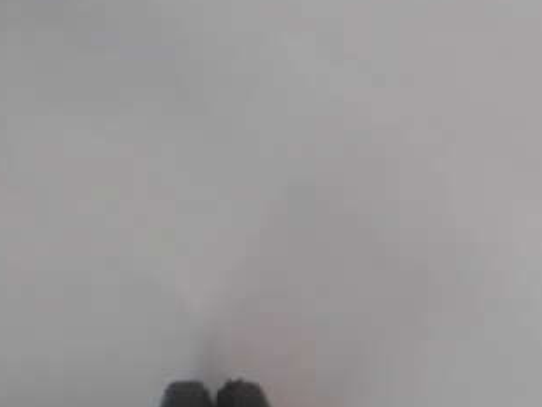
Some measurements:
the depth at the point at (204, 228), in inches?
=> 5.2 in
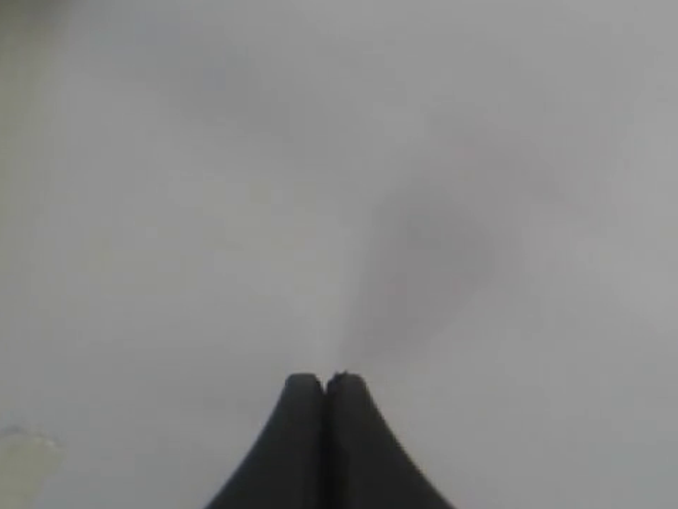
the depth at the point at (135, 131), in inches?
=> 5.4 in
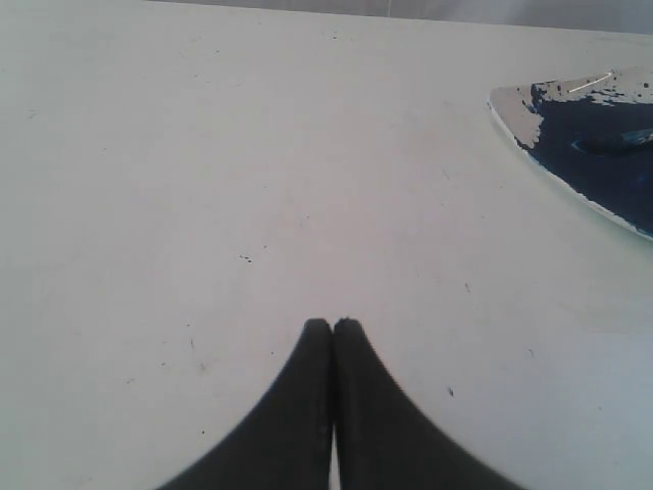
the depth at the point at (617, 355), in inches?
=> 11.5 in
